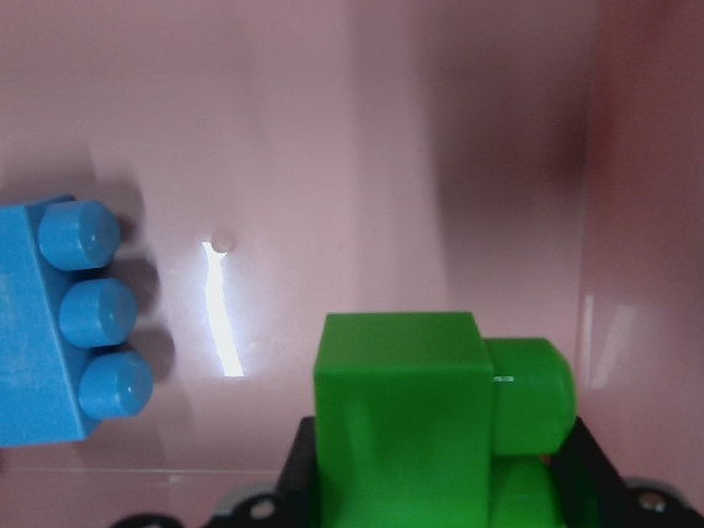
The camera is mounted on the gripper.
If the blue block at 62,383 and the green block at 403,380 exchange spots in this image, where does the green block at 403,380 sit relative to the blue block at 62,383, right or left?
Left.
If the photo were rotated 180 degrees, which side of the blue block at 62,383 would the green block at 403,380 be on, left or right?
Left.
Assuming identical actual sizes, which would cover more pixels: the green block at 403,380 or the blue block at 62,383?
The green block.
